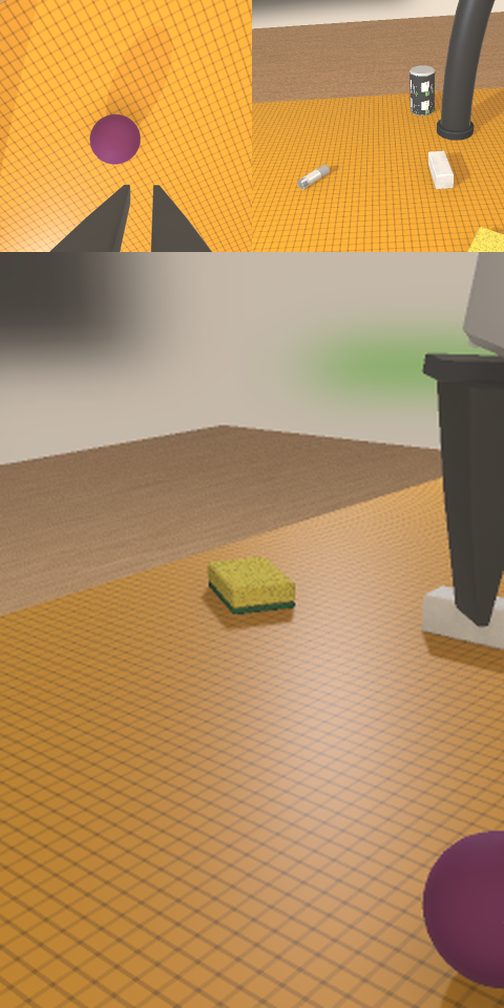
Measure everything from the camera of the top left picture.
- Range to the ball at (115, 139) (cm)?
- 28.1 centimetres
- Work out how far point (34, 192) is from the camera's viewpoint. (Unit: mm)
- 394 millimetres
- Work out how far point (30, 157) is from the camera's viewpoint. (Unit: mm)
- 371 millimetres
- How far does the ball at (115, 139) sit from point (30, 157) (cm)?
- 16.0 centimetres
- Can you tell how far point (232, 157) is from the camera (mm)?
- 352 millimetres
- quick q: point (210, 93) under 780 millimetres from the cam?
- yes
